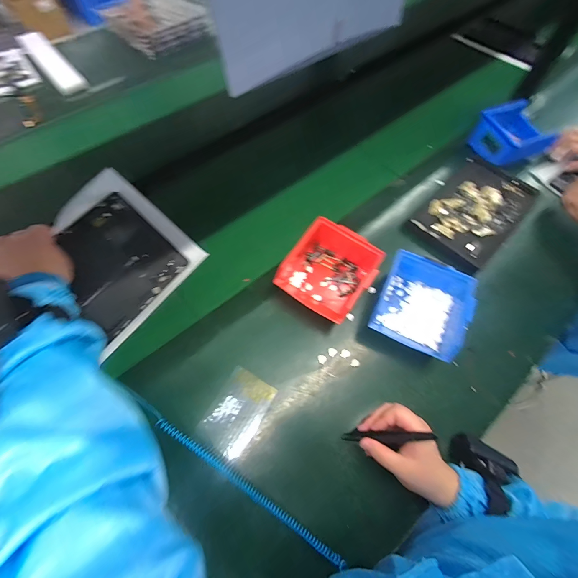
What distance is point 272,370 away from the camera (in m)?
0.43

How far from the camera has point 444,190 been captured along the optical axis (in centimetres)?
58.0

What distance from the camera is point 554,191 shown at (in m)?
0.56

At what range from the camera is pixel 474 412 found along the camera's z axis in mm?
413

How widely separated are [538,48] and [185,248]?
113.0 centimetres

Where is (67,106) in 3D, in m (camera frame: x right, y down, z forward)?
(-0.648, -0.532, 0.846)

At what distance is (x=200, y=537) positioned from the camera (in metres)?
0.34

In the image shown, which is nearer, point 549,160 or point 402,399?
point 402,399

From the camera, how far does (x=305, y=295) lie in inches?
18.95

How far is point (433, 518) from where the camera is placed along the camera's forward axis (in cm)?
34.3

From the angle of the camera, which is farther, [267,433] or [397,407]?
[267,433]

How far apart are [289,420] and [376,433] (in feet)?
0.39

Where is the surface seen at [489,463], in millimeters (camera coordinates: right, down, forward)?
(241, 210, 349)

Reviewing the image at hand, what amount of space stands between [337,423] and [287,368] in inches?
4.05

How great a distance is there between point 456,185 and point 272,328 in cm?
46.4

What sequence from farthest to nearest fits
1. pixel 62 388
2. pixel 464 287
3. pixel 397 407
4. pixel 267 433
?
pixel 464 287
pixel 267 433
pixel 397 407
pixel 62 388

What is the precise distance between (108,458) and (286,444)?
23.2cm

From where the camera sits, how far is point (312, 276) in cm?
49.9

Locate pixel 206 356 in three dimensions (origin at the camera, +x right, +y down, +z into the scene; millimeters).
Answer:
(-122, 99, 427)

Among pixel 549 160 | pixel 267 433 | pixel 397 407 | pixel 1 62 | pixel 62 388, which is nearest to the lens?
pixel 62 388

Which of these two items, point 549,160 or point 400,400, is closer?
point 400,400

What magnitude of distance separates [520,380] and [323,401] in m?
0.30

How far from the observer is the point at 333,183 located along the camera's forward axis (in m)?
0.63
